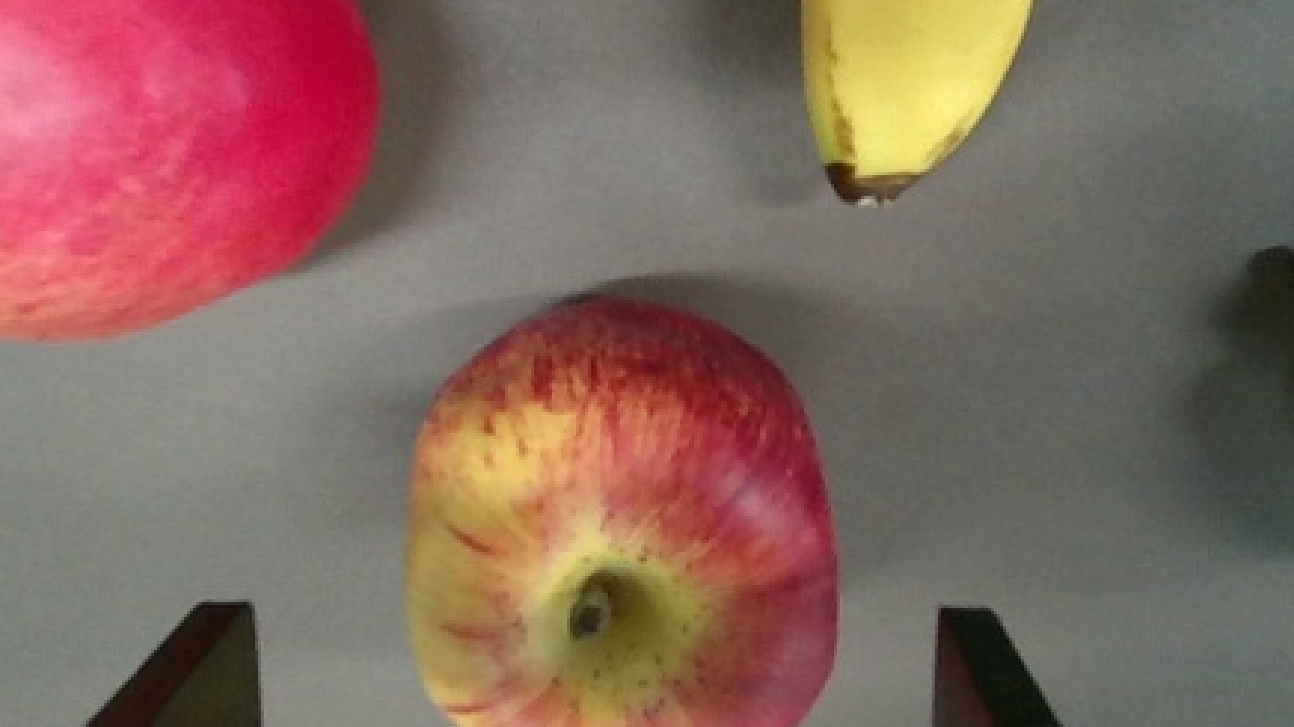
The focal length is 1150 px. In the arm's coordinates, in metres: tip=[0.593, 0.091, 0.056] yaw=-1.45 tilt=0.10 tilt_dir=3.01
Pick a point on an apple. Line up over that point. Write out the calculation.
Apple: pixel (621, 541)
Where the gripper would land: (596, 670)
Offset right in the picture ≈ 0.004 m
Offset up in the picture ≈ 0.020 m
Picture right, in the arm's axes = (cos(yaw), sin(yaw)) = (cos(-1.45), sin(-1.45)) = (0.121, -0.993)
Picture up, in the arm's axes = (-sin(yaw), cos(yaw)) = (0.993, 0.121)
Move = offset right · picture right + offset up · picture up = 0.004 · (0.121, -0.993) + 0.020 · (0.993, 0.121) = (0.020, -0.002) m
Target = tip + move = (0.593, 0.091) + (0.020, -0.002) = (0.613, 0.089) m
Length of the move = √(0.020² + (-0.002)²) = 0.02010 m
Already lined up (within 0.02 m)? 0.02010 ≥ 0.02, so no
